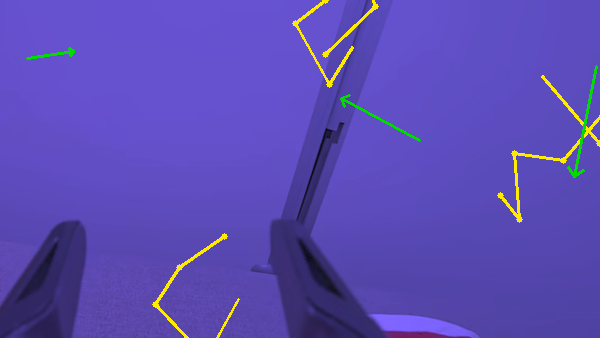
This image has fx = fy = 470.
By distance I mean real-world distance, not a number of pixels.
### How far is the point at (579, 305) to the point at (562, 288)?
65 mm.

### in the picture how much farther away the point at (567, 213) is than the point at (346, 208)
141 mm.

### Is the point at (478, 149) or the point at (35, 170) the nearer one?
The point at (35, 170).

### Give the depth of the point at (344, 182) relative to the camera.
814 mm.

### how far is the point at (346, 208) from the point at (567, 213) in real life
424 mm.

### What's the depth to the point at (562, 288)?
1034 mm.

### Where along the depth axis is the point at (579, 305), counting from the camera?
1061 mm.

